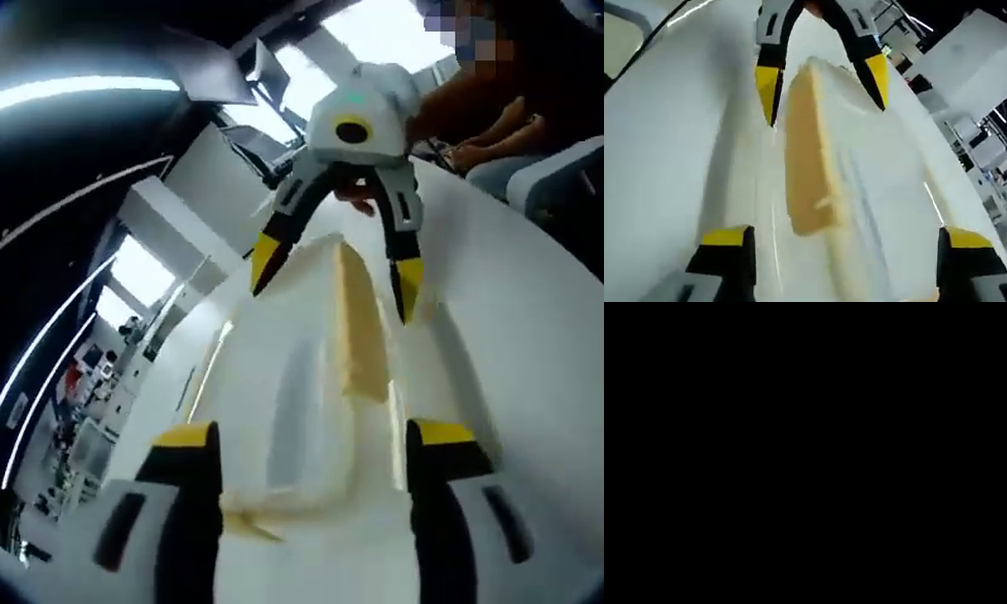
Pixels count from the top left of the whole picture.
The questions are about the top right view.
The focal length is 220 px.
Prompt: Compared with the spot at pixel (824, 15), is the spot at pixel (905, 237) closer to the camera?
[A] Yes [B] No
Response: B

Prompt: Find the depth of the spot at pixel (672, 135).
[A] 21.4 cm [B] 9.6 cm [C] 14.3 cm
Response: C

Prompt: From where the camera sits, does the spot at pixel (802, 20) lie nearer than the long side latch at (809, 167)?
[A] Yes [B] No
Response: B

Prompt: What is the range offset of the spot at pixel (707, 84) behind the spot at pixel (662, 102)?
[A] 4.3 cm [B] 6.9 cm [C] 2.7 cm [D] 1.7 cm
Response: A

Prompt: What depth does the camera see the spot at pixel (825, 179) at?
[A] 2.9 cm [B] 9.5 cm [C] 5.2 cm [D] 1.6 cm
Response: B

Prompt: Distance, the spot at pixel (802, 20) to the long side latch at (809, 167)?
[A] 32.7 cm [B] 63.8 cm [C] 124.3 cm
Response: B

Prompt: Find the real distance, not the image one, between the spot at pixel (824, 15) and the spot at pixel (707, 84).
[A] 8.2 cm [B] 14.0 cm
Response: B

